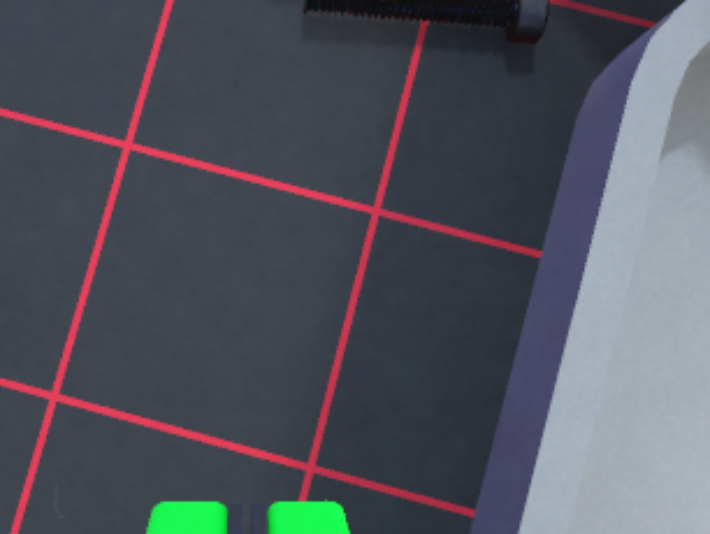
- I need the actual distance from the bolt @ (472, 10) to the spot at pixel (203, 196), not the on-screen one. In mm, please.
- 54 millimetres
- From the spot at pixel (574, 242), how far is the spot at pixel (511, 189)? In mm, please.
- 19 millimetres
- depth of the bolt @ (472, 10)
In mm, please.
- 144 millimetres
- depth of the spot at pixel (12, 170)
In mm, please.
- 140 millimetres
